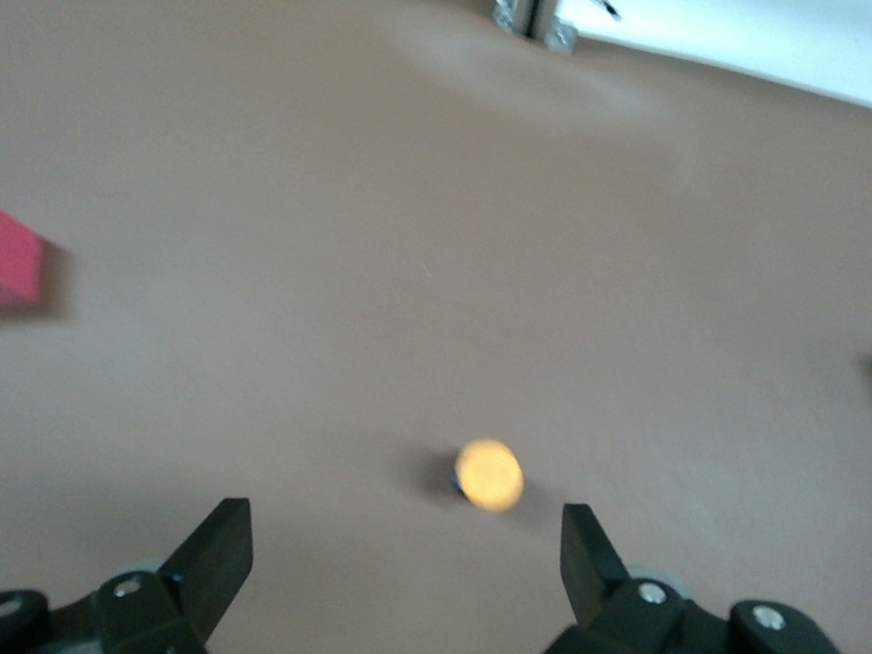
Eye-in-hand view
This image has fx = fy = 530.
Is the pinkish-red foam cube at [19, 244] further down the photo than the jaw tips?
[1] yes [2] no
2

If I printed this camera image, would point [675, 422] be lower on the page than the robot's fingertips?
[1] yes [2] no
2

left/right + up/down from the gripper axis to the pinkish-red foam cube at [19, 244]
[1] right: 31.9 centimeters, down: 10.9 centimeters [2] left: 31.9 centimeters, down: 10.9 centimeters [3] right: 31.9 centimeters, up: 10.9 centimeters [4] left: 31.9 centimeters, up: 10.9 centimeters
4

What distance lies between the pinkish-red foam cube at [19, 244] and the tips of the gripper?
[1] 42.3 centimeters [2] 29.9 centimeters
1

